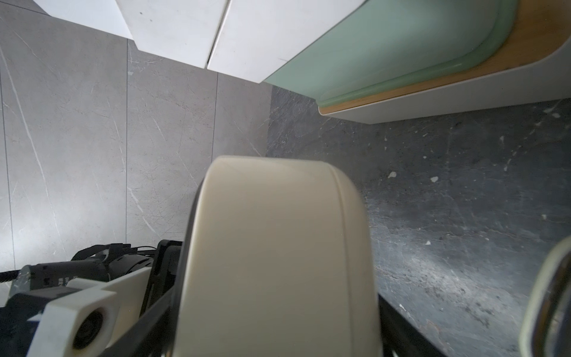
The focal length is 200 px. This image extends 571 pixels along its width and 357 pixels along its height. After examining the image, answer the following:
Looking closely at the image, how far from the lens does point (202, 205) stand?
71 mm

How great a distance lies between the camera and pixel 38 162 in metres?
0.526

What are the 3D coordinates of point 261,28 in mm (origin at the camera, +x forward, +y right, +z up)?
(126, -8, 88)

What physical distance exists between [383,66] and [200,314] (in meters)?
0.190

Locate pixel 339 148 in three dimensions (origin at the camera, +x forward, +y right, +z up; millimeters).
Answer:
(380, 122, 54)

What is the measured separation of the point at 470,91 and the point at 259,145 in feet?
2.124

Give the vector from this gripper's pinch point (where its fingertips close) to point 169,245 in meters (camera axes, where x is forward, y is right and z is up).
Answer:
(0.106, -0.106, -0.011)

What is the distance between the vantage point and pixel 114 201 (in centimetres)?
60.9

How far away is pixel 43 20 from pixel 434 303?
93.9 centimetres

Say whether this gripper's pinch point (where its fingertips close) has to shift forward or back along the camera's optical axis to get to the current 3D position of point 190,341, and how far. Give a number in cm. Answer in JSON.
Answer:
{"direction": "back", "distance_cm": 3.8}

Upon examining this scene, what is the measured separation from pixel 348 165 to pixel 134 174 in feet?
2.044

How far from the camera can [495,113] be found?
19.2 cm

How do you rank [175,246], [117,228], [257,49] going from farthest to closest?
1. [117,228]
2. [175,246]
3. [257,49]

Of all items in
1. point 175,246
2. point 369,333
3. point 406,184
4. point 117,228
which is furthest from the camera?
point 117,228

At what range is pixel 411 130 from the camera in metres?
0.261

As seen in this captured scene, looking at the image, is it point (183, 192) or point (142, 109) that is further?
point (183, 192)

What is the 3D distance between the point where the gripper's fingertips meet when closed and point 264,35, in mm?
145

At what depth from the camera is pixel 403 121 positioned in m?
0.271

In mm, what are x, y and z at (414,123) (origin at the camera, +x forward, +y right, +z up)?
(258, 181, 68)

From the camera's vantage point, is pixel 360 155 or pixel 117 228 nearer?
pixel 360 155

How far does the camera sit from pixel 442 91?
6.31 inches

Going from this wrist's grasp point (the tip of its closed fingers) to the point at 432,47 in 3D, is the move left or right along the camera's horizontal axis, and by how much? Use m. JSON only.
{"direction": "right", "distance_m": 0.101}

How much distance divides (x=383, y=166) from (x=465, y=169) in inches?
3.73

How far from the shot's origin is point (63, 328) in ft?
0.349

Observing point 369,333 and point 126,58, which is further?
point 126,58

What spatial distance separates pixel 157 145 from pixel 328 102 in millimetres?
575

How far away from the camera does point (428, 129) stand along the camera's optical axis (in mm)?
243
